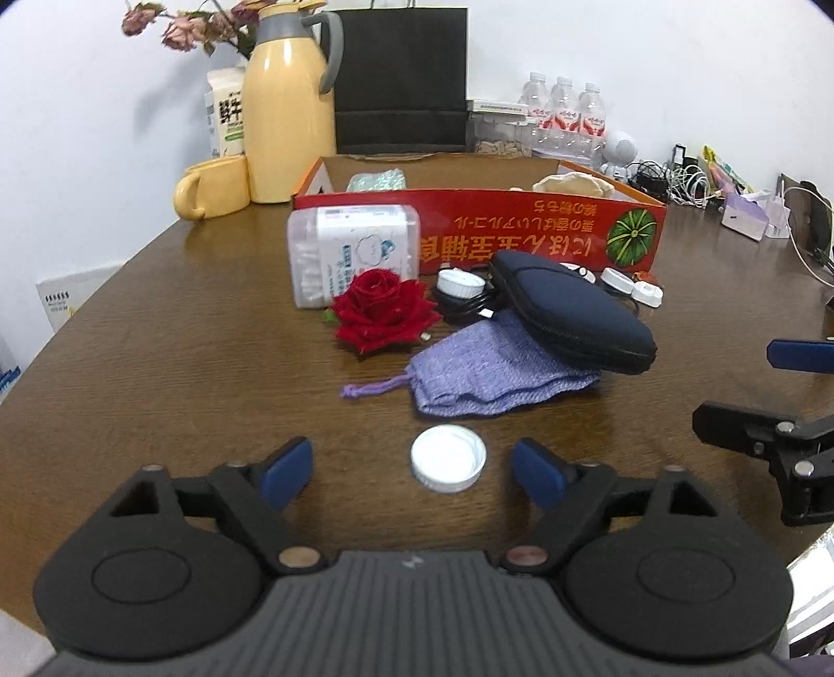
Which of the white cap at 448,465 or the yellow thermos could a straight wire from the camera reach using the shorter length?
the white cap
If a spotlight sweeping sideways lit the purple drawstring pouch first and then the yellow thermos, which way was it moving, left or right?
left
Scanning the photo from right to left, which object comes up first: the yellow thermos or the white cap at 448,465?
the white cap
If a printer prints this photo starting from its bottom edge, which of the purple drawstring pouch or the yellow thermos gets printed first?
the purple drawstring pouch
